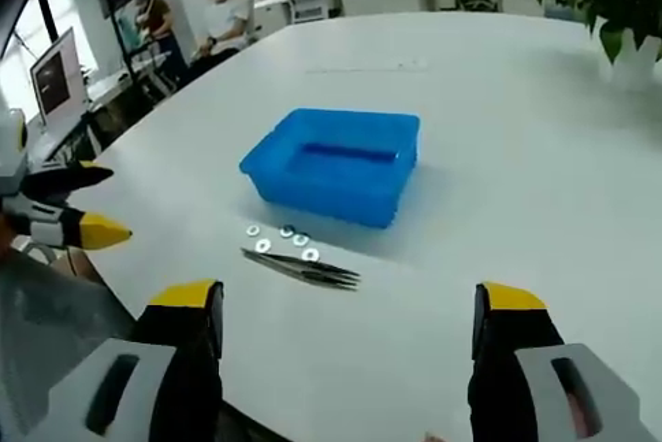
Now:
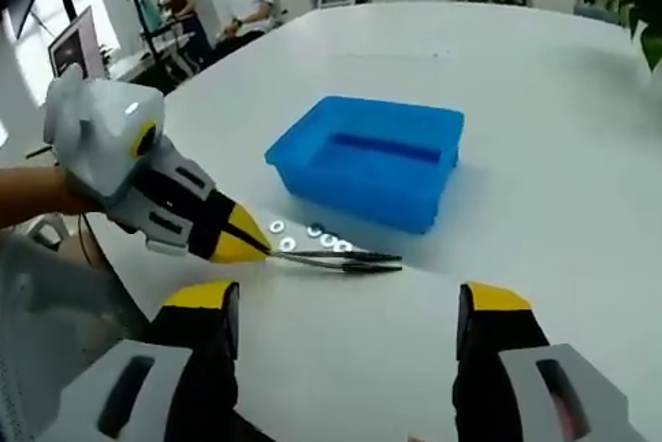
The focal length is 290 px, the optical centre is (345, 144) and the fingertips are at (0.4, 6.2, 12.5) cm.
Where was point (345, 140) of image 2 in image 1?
[312, 148]
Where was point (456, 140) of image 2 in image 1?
[413, 142]
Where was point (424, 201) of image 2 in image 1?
[384, 199]
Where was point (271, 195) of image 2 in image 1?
[246, 201]
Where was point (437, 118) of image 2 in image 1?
[394, 123]
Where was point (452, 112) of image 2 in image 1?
[408, 117]
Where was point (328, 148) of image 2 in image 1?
[298, 157]
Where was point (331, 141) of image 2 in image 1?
[300, 150]
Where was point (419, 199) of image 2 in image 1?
[379, 197]
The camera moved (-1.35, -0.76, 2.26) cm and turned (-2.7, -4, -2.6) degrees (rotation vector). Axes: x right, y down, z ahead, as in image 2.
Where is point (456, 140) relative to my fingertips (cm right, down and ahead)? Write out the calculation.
Same point in image 1: (413, 142)
Lens distortion: too large to triangulate
Depth by eye ≈ 23.5 cm
Right of the camera ≈ 9.4 cm
Down from the camera ≈ -0.3 cm
Offset = (right, down, depth) - fingertips = (9.4, -0.3, 23.5) - (0.4, 6.2, 12.5) = (9.0, -6.5, 11.0) cm
Between the fingers? no
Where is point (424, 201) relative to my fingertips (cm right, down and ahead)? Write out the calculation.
Same point in image 1: (384, 199)
Lens distortion: too large to triangulate
Depth by eye ≈ 20.1 cm
Right of the camera ≈ 5.7 cm
Down from the camera ≈ 4.1 cm
Offset = (right, down, depth) - fingertips = (5.7, 4.1, 20.1) - (0.4, 6.2, 12.5) = (5.3, -2.1, 7.6) cm
Between the fingers? no
